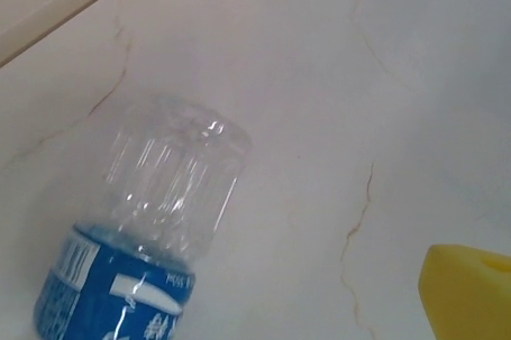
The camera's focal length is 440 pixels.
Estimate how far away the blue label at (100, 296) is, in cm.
19.1
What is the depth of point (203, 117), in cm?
27.9
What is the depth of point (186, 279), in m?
0.196
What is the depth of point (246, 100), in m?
0.285
